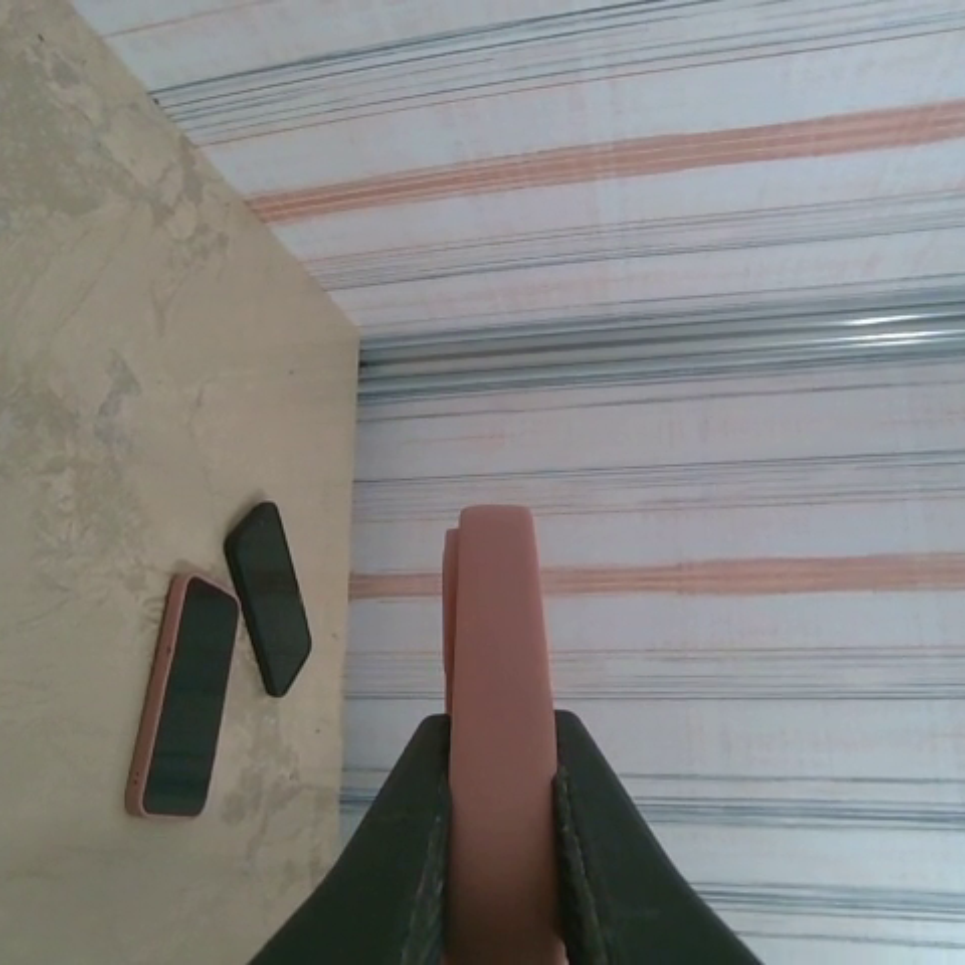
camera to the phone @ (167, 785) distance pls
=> 47.7 cm
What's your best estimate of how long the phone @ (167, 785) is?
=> 14.6 cm
